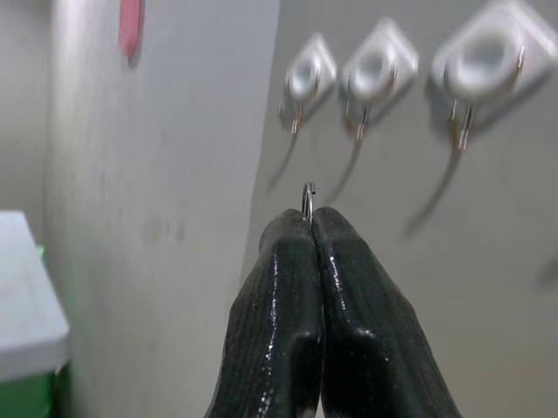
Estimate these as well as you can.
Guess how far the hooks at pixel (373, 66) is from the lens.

about 201 millimeters

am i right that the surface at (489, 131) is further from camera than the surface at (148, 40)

nope

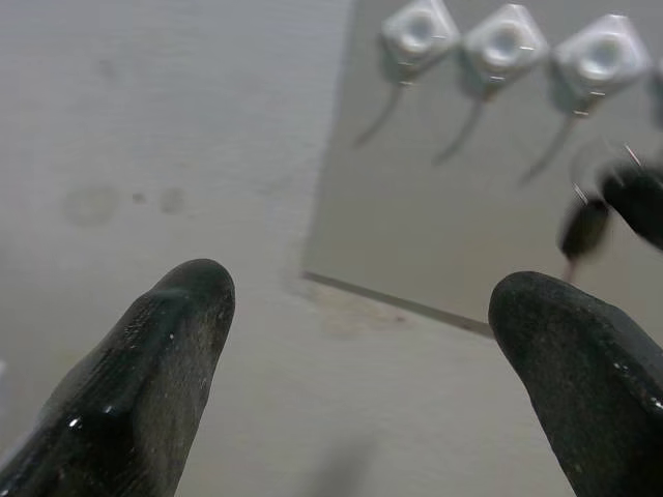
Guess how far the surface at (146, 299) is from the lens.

about 74 millimeters

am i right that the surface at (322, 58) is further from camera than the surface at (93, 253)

nope

